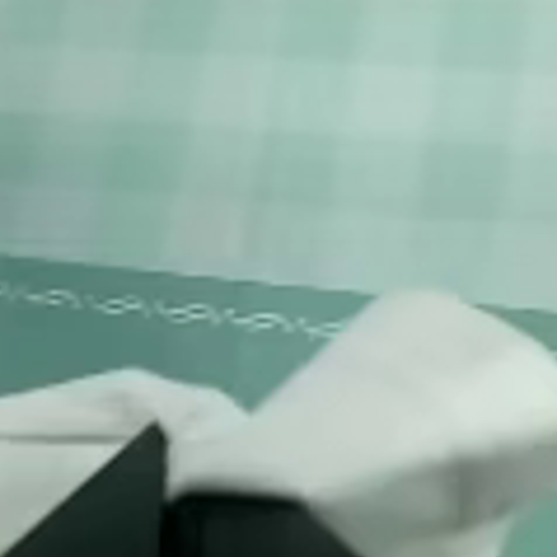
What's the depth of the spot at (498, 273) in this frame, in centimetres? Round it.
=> 53
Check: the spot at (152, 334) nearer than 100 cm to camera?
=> Yes.
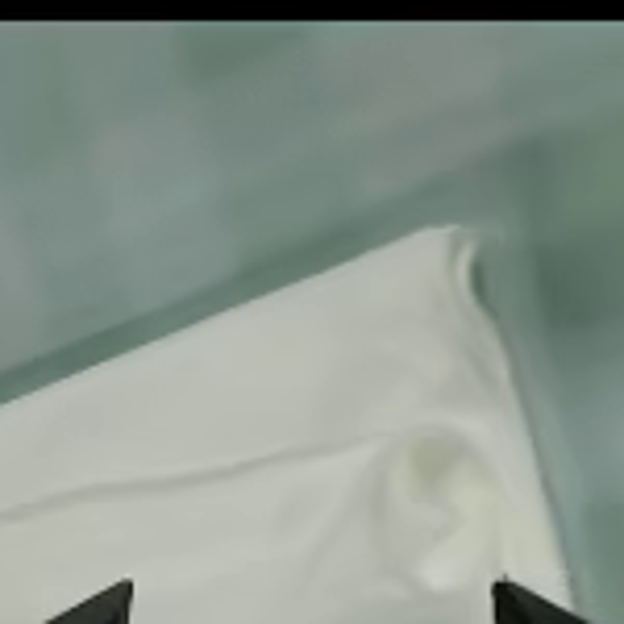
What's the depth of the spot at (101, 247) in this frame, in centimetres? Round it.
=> 29
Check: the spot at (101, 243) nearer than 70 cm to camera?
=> Yes.
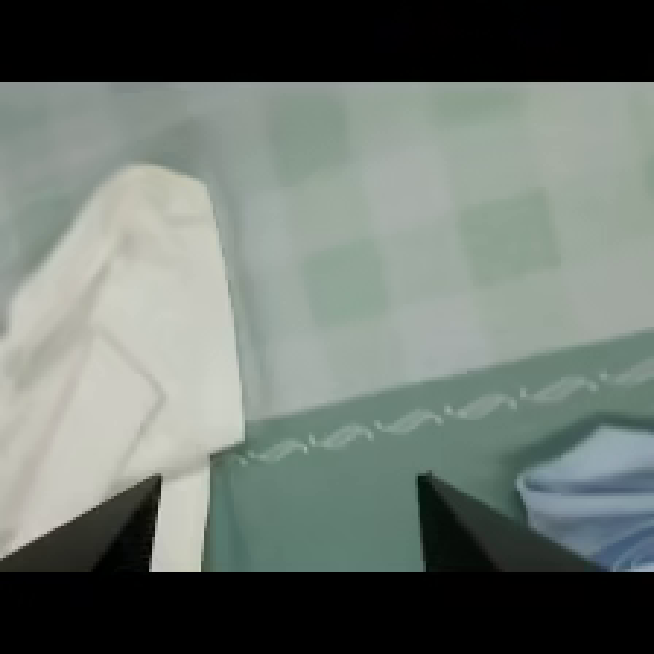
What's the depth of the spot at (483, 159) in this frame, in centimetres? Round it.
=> 34
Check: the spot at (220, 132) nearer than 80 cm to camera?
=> Yes.
